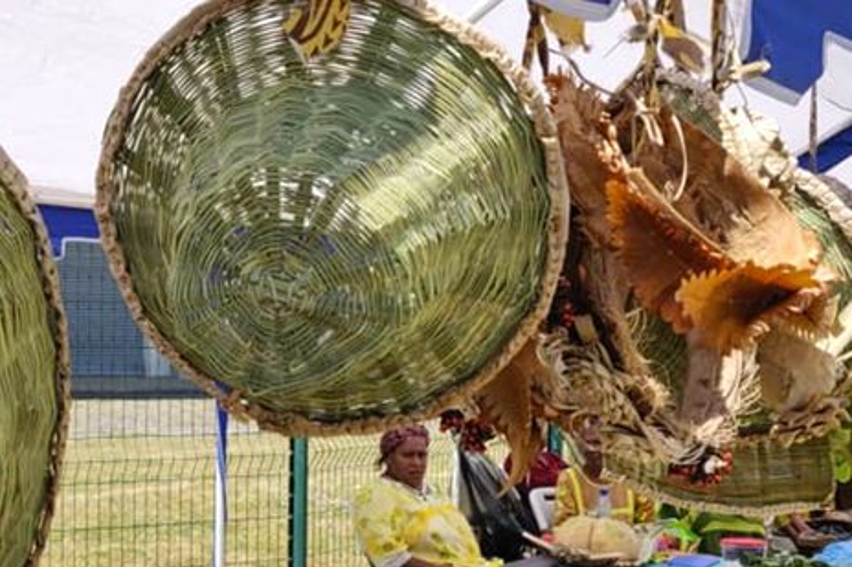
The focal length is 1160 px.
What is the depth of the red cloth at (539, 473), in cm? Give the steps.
Opposite edges: (505, 472), (565, 462)
Actual size ≈ 20.7 cm
Size in the image = √((565 − 505)² + (472 − 462)²) = 61 px
Depth = focal length × actual size ÷ size in the image = 1160 × 20.7 ÷ 61 = 393.6 cm
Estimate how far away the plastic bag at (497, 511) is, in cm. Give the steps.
Opposite edges: (462, 446), (519, 559)
Actual size ≈ 38.0 cm
Size in the image = √((519 − 462)² + (559 − 446)²) = 127 px
Depth = focal length × actual size ÷ size in the image = 1160 × 38.0 ÷ 127 = 347.1 cm
